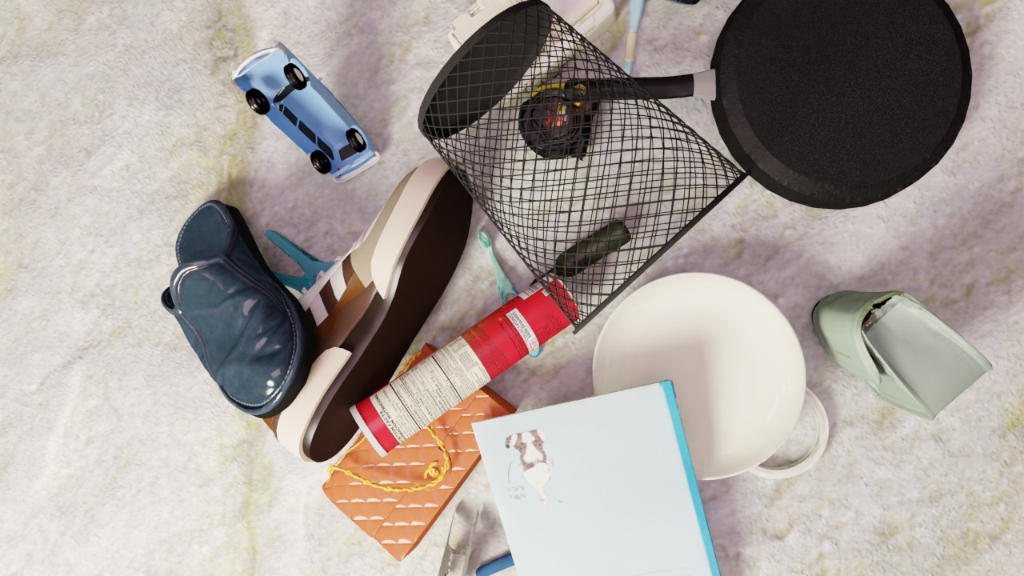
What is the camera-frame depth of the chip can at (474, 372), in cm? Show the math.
Edges: (364, 434), (569, 292)
Physical size across the line of sight ≈ 22.1 cm
Size in pixels = √((569 − 364)² + (434 − 292)²) = 249 px
Focal length ≈ 730 px
Depth = focal length × physical size / size in pixels = 730 × 22.1 / 249 = 64.8 cm
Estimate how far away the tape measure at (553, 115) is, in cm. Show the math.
Edges: (520, 109), (598, 109)
Physical size across the line of sight ≈ 7.4 cm
Size in pixels = 598 − 520 = 78 px
Depth = focal length × physical size / size in pixels = 730 × 7.4 / 78 = 69.3 cm
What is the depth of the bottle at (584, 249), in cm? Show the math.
Edges: (547, 276), (627, 228)
Physical size across the line of sight ≈ 8.7 cm
Size in pixels = √((627 − 547)² + (276 − 228)²) = 93 px
Depth = focal length × physical size / size in pixels = 730 × 8.7 / 93 = 68.3 cm
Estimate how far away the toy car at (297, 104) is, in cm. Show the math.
Edges: (248, 57), (362, 171)
Physical size across the line of sight ≈ 14.9 cm
Size in pixels = √((362 − 248)² + (171 − 57)²) = 161 px
Depth = focal length × physical size / size in pixels = 730 × 14.9 / 161 = 67.6 cm
